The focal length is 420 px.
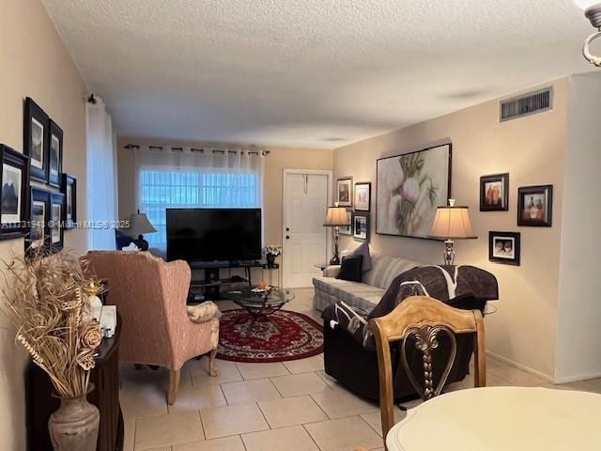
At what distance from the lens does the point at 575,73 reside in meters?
3.29

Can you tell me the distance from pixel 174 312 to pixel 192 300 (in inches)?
125

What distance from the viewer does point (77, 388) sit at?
1580mm

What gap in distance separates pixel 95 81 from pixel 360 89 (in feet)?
7.44

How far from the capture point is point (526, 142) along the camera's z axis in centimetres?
370

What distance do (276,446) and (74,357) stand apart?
146 cm

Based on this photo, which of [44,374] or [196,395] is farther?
[196,395]

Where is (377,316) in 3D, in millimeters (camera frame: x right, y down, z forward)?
(498, 589, 2754)

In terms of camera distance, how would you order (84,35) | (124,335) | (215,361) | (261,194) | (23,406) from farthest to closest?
(261,194), (215,361), (124,335), (84,35), (23,406)

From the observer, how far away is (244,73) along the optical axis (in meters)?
3.35

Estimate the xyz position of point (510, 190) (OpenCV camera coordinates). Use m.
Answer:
(1.91, -0.32, 3.85)

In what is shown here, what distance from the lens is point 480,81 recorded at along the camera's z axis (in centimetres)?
350

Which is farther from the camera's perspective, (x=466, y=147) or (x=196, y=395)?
(x=466, y=147)

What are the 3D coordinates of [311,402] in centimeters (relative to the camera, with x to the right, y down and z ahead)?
(8, 130, 311)

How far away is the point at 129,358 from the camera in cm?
313

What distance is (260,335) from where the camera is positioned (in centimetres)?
464

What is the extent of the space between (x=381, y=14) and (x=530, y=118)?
2057mm

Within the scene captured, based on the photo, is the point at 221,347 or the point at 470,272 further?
the point at 221,347

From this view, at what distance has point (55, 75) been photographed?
2.54m

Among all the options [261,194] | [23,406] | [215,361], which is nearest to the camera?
[23,406]

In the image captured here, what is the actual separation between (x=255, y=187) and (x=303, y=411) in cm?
458

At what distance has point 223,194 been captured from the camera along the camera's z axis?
22.5 ft

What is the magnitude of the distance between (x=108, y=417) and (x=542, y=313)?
3321 mm
